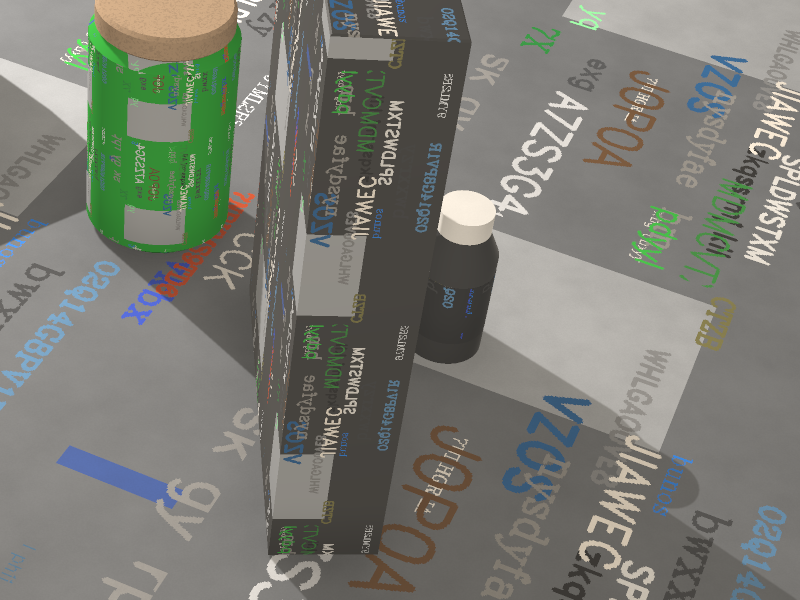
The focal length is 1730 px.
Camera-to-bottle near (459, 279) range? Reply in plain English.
The camera depth at the bottle near (459, 279) is 91.2cm.
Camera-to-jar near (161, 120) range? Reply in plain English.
The camera depth at the jar near (161, 120) is 92.2cm.
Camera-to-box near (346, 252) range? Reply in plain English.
The camera depth at the box near (346, 252) is 71.2cm.
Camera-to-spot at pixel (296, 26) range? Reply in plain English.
The camera depth at the spot at pixel (296, 26) is 75.7cm.
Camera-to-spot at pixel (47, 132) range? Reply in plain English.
The camera depth at the spot at pixel (47, 132) is 106.3cm.
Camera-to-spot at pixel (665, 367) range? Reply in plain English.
The camera depth at the spot at pixel (665, 367) is 97.4cm.
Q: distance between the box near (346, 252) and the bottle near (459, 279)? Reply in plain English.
A string stretched from the box near (346, 252) to the bottle near (459, 279) would measure 20.8cm.
